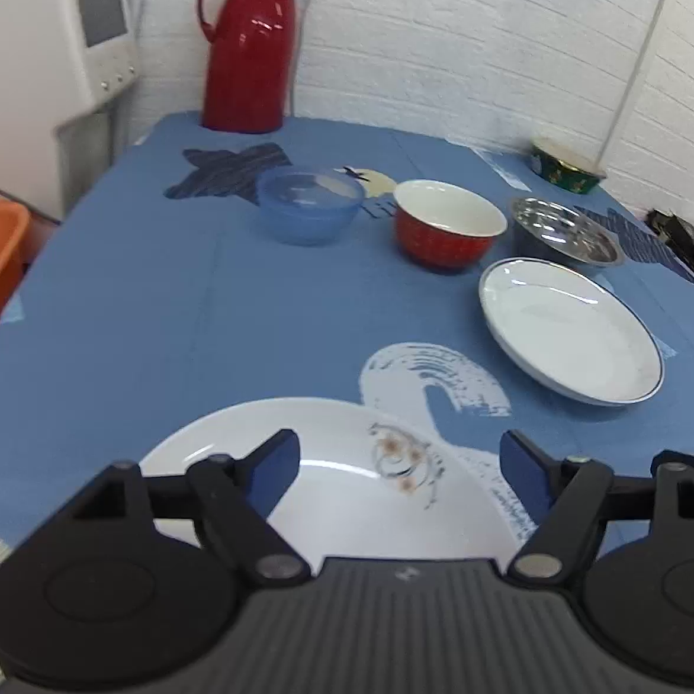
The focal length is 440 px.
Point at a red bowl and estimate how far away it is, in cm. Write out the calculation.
Position in the image: (448, 237)
Opposite edges: (396, 214), (494, 238)
Span in pixels = √((494 − 396)² + (238 − 214)²) = 101 px
Physical span ≈ 8.8 cm
Distance from the camera = focal length × physical span / span in pixels = 440 × 8.8 / 101 = 38.3 cm
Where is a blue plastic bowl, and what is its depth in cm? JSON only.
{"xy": [313, 221], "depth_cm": 36.1}
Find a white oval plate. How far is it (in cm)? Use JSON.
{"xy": [560, 325], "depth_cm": 38.4}
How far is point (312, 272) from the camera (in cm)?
35.9
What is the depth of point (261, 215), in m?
0.410
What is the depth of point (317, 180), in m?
0.419
